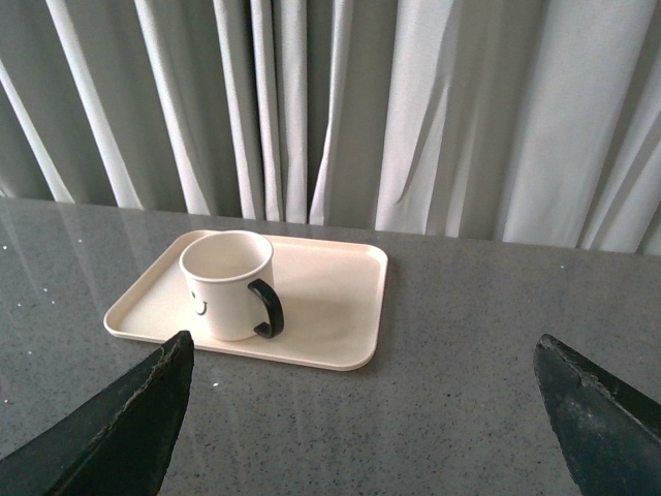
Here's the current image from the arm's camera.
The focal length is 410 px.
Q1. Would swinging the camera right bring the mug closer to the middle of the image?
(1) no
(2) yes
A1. (1)

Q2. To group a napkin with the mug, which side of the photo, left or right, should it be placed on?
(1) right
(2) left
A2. (2)

